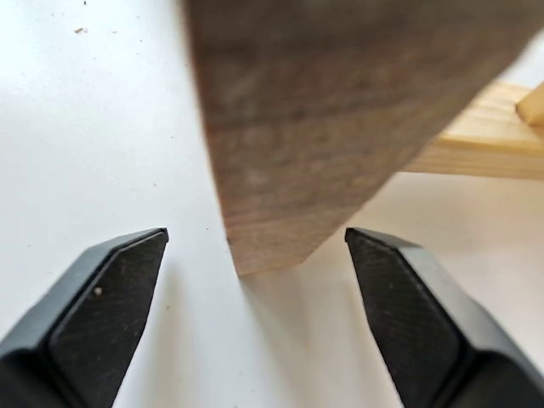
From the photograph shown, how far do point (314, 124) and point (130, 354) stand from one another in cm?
8.0

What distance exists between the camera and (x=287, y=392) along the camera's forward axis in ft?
0.334

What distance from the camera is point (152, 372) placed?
0.321 ft

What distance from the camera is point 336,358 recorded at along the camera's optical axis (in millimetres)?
107

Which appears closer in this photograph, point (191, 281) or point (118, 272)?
point (118, 272)

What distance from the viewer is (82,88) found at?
0.454ft

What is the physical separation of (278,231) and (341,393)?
0.261ft

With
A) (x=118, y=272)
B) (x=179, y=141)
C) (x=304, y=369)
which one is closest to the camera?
(x=118, y=272)

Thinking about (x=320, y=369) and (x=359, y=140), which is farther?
(x=320, y=369)

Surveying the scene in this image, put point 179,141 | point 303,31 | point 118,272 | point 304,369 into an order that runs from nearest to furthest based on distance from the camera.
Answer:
point 303,31 < point 118,272 < point 304,369 < point 179,141

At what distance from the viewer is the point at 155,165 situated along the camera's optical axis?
0.422 feet

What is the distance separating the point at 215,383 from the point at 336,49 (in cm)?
11.2

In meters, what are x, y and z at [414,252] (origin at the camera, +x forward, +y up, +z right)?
(0.067, -0.009, 0.039)

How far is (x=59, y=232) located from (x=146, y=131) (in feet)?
0.204

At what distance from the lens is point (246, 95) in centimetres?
3.1

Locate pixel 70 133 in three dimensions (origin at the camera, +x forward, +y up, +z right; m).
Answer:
(0.129, 0.043, -0.097)

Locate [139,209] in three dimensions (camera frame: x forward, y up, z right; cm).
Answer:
(12.0, 0.4, -5.8)

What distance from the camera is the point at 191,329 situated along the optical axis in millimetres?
105

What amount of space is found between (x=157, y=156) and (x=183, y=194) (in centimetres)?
2.5

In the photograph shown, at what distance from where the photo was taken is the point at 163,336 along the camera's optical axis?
10.3 centimetres

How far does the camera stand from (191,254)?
0.380 feet

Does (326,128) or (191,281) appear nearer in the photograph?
(326,128)

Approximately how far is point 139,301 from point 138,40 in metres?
0.155
